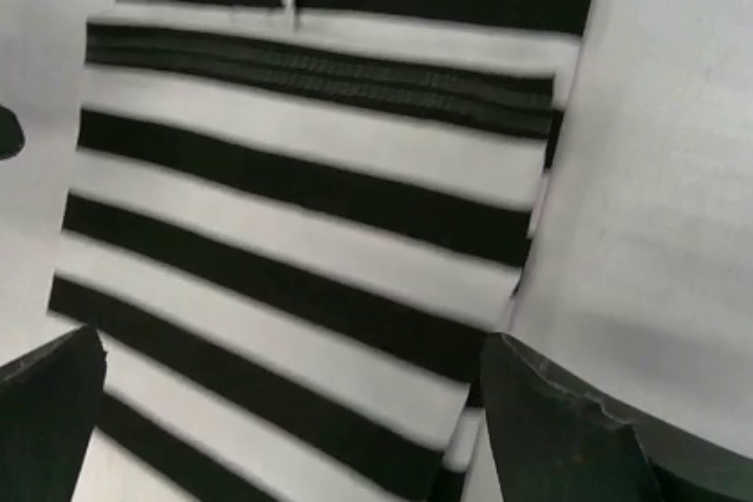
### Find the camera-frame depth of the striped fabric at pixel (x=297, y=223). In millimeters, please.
270

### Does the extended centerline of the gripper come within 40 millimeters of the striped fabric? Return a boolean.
false

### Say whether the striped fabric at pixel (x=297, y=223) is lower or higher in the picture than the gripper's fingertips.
higher

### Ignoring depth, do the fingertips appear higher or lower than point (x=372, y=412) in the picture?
higher

